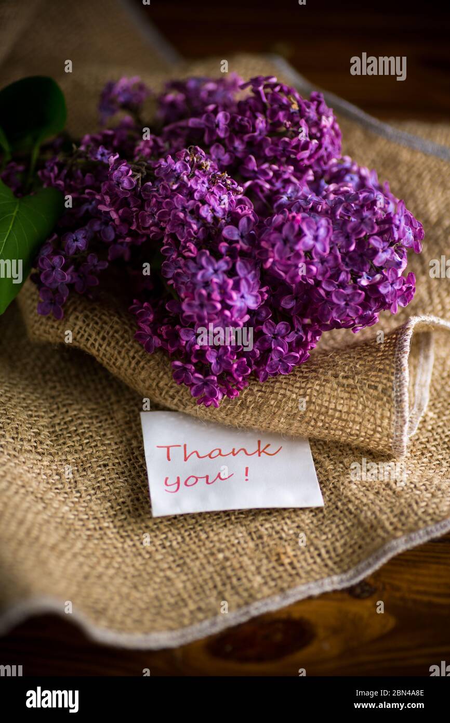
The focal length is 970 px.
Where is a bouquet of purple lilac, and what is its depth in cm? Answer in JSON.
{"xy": [226, 229], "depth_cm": 48.7}
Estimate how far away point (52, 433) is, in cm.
55.6
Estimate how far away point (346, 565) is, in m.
0.511
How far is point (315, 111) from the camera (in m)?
0.560
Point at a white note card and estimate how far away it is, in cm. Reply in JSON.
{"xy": [223, 466], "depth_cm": 54.9}
